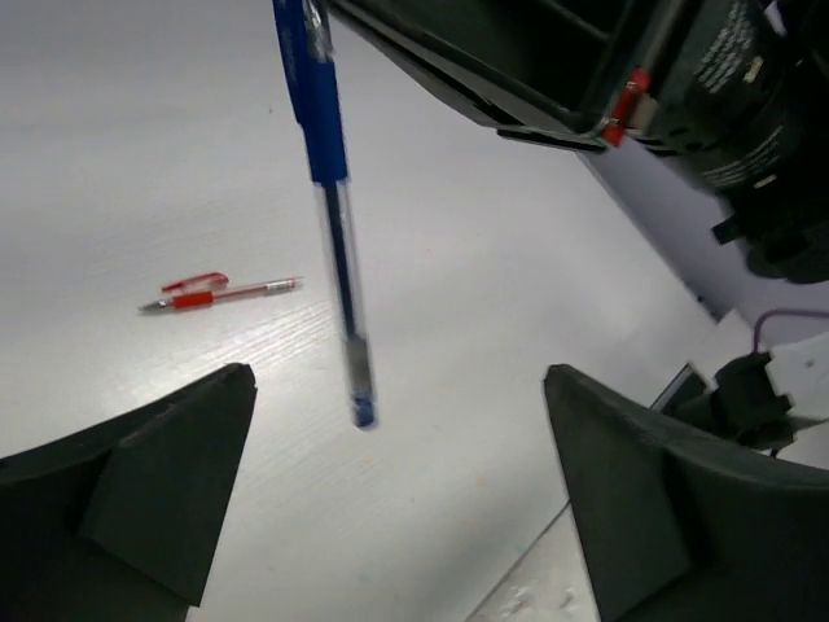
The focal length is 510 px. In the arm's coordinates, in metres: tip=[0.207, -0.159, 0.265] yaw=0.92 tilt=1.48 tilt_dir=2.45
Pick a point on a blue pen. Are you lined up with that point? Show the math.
Blue pen: at (303, 31)
Going straight down, the gripper lands at: (248, 529)
Gap right in the image: about -0.050 m, ignoring height (the point only appears right of the landing spot because of the viewpoint)
Gap up in the image: about 0.044 m
Image right, in the arm's axes = (cos(yaw), sin(yaw)) = (cos(0.92), sin(0.92)) = (0.606, 0.796)
Image up, in the arm's axes = (-sin(yaw), cos(yaw)) = (-0.796, 0.606)
Move = gap right * image right + gap up * image up = -0.050 * (0.606, 0.796) + 0.044 * (-0.796, 0.606) = (-0.065, -0.013) m
Target = tip + move = (0.207, -0.159) + (-0.065, -0.013) = (0.142, -0.172) m
Distance to move = sqrt((-0.065)^2 + (-0.013)^2) = 0.066 m
Lined up (within 0.02 m)? 0.066 >= 0.02, so no
